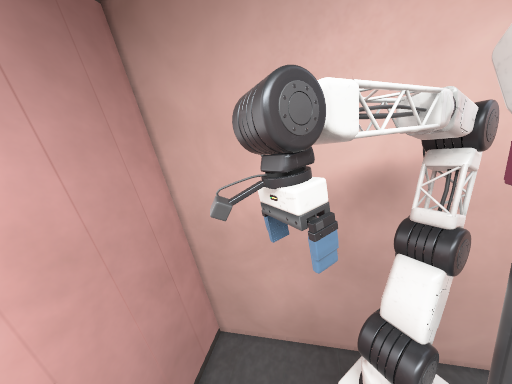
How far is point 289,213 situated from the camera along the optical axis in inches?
9.07

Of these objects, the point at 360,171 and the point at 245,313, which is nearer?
the point at 360,171

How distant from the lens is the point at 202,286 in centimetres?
151.5

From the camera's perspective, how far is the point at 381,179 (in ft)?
3.002

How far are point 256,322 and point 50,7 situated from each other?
7.323ft

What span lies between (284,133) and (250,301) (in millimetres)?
1580

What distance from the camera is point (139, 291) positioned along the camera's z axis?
1.012 m

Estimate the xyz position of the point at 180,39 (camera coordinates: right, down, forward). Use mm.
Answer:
(-401, -809, 959)

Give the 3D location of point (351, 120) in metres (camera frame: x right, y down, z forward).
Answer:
(0.128, -0.096, 0.243)

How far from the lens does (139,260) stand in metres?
1.033

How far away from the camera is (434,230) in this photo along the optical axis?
1.651 ft

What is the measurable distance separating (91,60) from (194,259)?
54.46 inches

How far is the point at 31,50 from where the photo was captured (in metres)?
0.722

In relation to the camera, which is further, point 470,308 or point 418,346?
point 470,308

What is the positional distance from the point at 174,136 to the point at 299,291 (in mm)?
1357

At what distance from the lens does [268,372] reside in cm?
131.3

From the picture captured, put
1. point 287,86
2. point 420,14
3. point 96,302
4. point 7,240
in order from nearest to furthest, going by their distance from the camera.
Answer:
point 287,86 < point 7,240 < point 420,14 < point 96,302

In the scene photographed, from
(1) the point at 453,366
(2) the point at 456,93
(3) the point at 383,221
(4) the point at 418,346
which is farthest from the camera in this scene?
(1) the point at 453,366

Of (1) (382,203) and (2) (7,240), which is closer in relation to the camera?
(2) (7,240)

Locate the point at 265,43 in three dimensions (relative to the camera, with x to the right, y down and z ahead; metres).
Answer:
(0.045, -0.708, 0.862)

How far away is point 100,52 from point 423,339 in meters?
1.782

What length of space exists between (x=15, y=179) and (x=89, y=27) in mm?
857

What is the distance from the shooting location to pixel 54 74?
780 millimetres
